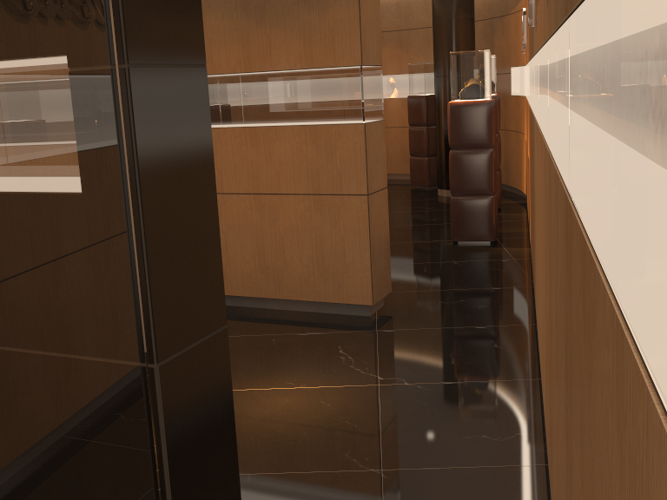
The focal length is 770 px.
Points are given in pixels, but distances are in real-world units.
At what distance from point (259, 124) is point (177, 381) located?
3646 mm

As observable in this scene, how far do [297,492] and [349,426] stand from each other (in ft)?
2.20

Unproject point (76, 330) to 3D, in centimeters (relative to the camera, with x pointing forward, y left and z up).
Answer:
(195, 64, -20)

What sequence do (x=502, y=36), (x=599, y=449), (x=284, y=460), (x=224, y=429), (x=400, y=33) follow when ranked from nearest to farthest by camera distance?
(x=599, y=449) < (x=224, y=429) < (x=284, y=460) < (x=502, y=36) < (x=400, y=33)

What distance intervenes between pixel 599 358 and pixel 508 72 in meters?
10.6

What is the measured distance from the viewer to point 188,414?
8.10ft

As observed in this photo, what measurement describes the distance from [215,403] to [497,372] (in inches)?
94.7

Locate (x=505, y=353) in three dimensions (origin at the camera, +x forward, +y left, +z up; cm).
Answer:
(489, -109, -66)

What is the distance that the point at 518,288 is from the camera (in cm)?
635

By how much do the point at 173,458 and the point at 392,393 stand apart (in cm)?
214

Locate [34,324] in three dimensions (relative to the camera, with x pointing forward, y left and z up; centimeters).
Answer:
(178, 68, -17)

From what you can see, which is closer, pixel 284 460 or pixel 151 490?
pixel 151 490

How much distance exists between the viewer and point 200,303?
2504 mm

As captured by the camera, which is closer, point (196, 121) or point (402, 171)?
point (196, 121)

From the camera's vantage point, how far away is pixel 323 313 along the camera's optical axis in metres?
5.95

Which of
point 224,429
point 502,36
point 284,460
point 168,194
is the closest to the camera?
point 168,194

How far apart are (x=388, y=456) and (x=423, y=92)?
9.14 metres

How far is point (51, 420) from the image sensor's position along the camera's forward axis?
1845mm

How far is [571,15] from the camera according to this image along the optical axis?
1659 millimetres

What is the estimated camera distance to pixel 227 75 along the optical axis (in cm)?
582

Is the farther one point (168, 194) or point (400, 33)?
point (400, 33)

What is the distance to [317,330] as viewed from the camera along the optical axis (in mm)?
5563

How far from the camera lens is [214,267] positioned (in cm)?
257
